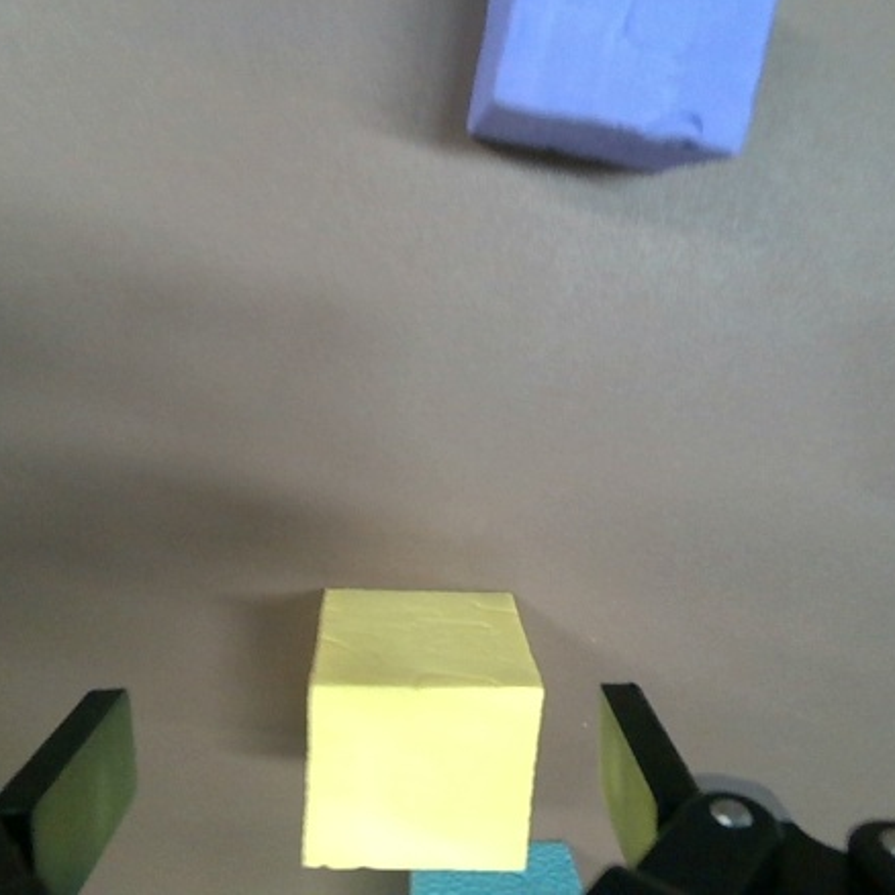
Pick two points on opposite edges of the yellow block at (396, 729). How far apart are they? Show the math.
Actual span ≈ 6.1 cm
Opposite edges: (310, 726), (536, 735)
Apparent span = √((536 − 310)² + (735 − 726)²) = 226 px
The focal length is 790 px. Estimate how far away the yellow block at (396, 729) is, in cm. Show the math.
Depth = focal length × actual span / apparent span = 790 × 6.1 / 226 = 21.3 cm
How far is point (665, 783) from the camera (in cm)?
11.5
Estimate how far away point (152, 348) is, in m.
0.24
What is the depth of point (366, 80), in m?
0.23
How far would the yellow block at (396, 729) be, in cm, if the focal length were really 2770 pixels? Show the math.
Depth = focal length × actual span / apparent span = 2770 × 6.1 / 226 = 74.8 cm
